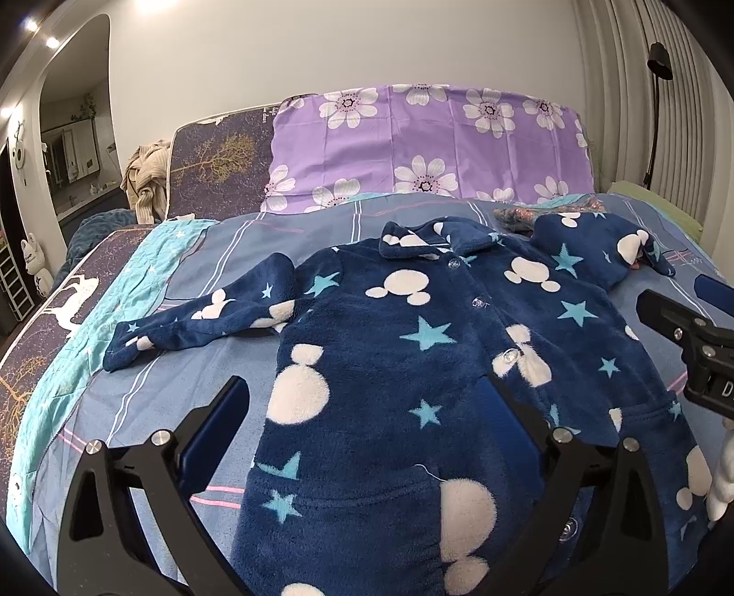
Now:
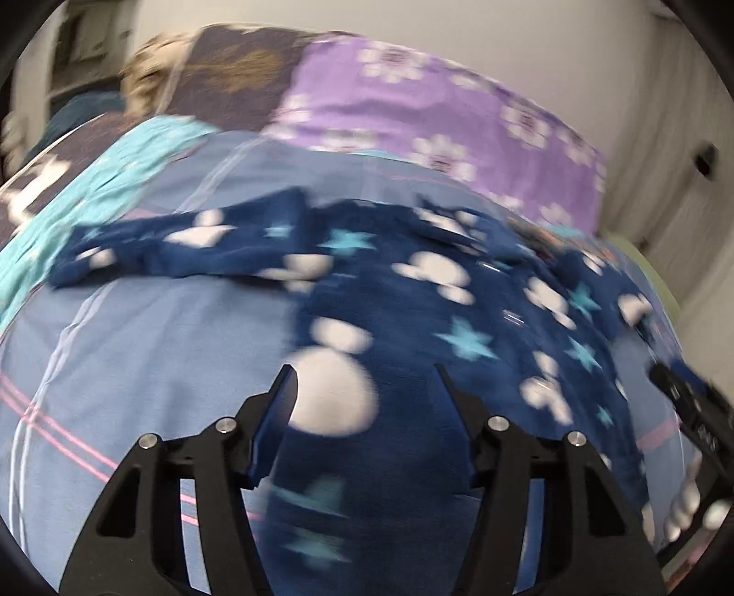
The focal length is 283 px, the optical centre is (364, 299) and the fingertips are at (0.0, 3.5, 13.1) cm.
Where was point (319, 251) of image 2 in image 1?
[299, 297]
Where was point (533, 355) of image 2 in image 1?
[505, 330]
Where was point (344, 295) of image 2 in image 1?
[310, 324]
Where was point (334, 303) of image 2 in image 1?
[301, 332]
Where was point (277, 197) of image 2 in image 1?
[262, 266]
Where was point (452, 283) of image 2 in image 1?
[419, 290]
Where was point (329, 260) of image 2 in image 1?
[298, 301]
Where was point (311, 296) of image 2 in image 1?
[285, 332]
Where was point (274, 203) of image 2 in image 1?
[260, 270]
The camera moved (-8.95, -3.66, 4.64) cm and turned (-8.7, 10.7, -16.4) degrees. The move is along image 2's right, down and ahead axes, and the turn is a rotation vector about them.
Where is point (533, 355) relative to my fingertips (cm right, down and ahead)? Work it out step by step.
Same point in image 1: (505, 330)
Lens distortion: too large to triangulate
Depth by eye: about 24.9 cm
Right of the camera: about 17.4 cm
Down from the camera: about 5.8 cm
From the fingertips = (right, down, depth) - fingertips = (17.4, 5.8, 24.9) - (0.0, 3.5, 13.1) = (17.4, 2.3, 11.8) cm
Between the fingers? no
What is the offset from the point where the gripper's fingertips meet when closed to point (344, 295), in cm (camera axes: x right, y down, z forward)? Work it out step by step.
Same point in image 1: (310, 324)
Lens distortion: small
Corrected for the turn = (310, 324) rotated by (8.7, -10.7, 16.4) degrees = (254, 256)
Shift in x = 254 - 344 = -90 px
Pixels from centre = 254 - 364 = -110 px
Depth = (focal length * move right - pixels from centre * move ahead) / shift = (283 * (-8.95) - (-110) * 4.64) / (-90) = (-2532.85 - (-510.4)) / (-90) = -2022.45 / (-90) = 22.5 cm
Right of the camera = (x - centre x) * depth / focal length = (344 - 364) * 22.5 / 283 = -1.6 cm
Down from the camera = (y - centre y) * depth / focal length = (295 - 299) * 22.5 / 283 = -0.3 cm
From the fingertips = (right, down, depth) - fingertips = (-1.6, -0.3, 22.5) - (0.0, 3.5, 13.1) = (-1.6, -3.8, 9.4) cm
Between the fingers? no
